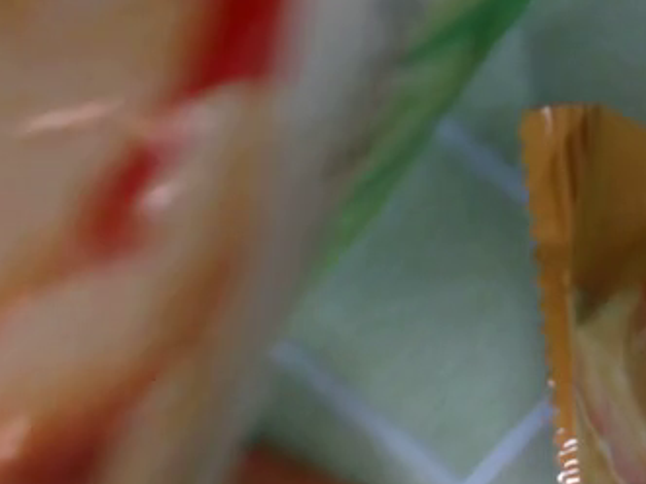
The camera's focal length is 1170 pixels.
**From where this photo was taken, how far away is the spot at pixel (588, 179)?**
Approx. 14.2 cm.

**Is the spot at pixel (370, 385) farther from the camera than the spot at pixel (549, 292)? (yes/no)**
Yes.

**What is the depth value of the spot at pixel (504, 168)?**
Approx. 15.9 cm.

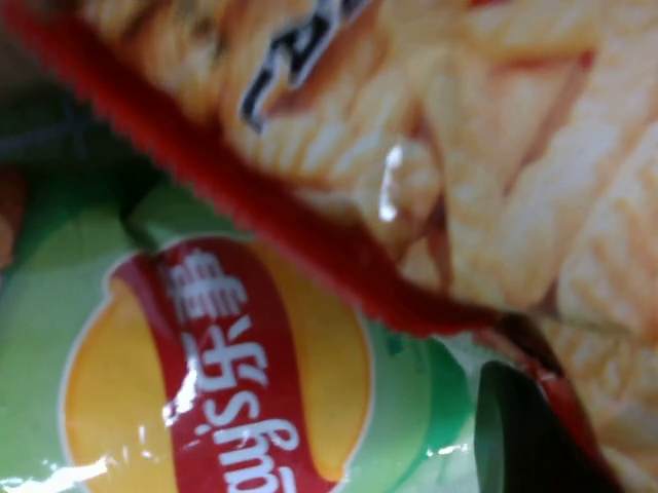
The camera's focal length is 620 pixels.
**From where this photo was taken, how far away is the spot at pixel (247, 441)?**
Approx. 13.4 cm.

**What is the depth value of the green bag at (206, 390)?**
Approx. 13.0 cm.

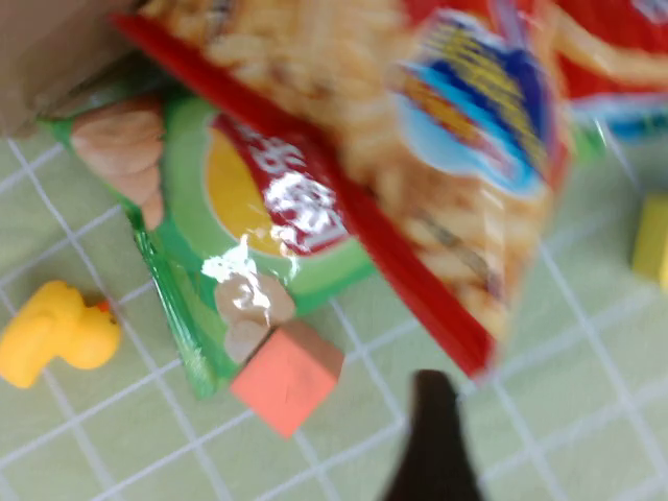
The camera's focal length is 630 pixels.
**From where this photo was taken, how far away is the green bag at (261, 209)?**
Approx. 23.2 cm.

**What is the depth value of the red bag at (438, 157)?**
Approx. 17.2 cm.

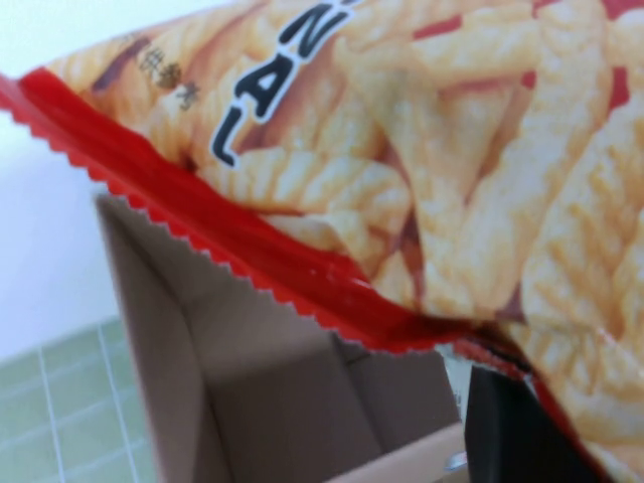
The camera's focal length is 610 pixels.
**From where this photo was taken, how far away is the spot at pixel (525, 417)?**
Approx. 8.7 cm.

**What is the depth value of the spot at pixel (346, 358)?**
Approx. 43.7 cm.

